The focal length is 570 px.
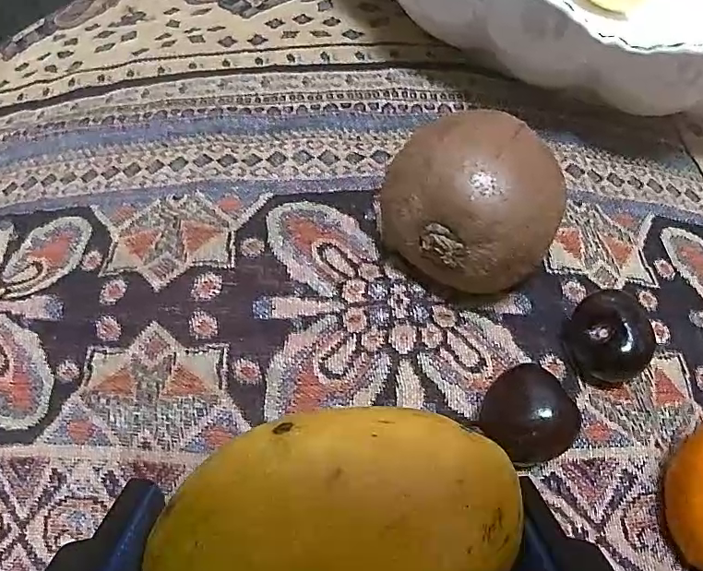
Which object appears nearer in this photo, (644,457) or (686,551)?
(686,551)

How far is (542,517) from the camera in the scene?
0.093 meters

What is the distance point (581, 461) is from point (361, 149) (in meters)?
0.143

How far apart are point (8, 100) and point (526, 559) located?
30.5 centimetres

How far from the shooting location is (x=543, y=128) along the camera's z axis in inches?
9.32

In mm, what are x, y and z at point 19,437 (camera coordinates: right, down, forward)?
(-101, 45, 148)

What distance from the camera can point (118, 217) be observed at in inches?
7.90

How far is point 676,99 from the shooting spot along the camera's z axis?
197 millimetres

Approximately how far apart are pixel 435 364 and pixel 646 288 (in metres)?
0.089

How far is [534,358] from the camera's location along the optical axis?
0.172 m

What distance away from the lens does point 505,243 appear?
156mm

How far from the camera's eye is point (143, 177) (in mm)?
213

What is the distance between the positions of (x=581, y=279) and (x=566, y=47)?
3.44 inches

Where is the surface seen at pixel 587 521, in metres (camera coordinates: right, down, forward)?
(0.068, 0.065, 0.141)

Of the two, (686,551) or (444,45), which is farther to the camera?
(444,45)

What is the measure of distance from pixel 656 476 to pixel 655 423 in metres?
0.018

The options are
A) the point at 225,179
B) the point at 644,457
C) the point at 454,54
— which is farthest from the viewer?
the point at 454,54

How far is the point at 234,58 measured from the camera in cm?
26.3

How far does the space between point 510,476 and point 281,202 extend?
0.454 ft

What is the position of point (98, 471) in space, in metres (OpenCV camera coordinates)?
(-0.072, 0.052, 0.143)

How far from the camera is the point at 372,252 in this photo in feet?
0.633

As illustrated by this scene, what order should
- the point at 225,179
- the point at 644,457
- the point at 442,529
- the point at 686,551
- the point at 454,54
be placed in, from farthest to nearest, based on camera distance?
the point at 454,54 > the point at 225,179 > the point at 644,457 > the point at 686,551 > the point at 442,529
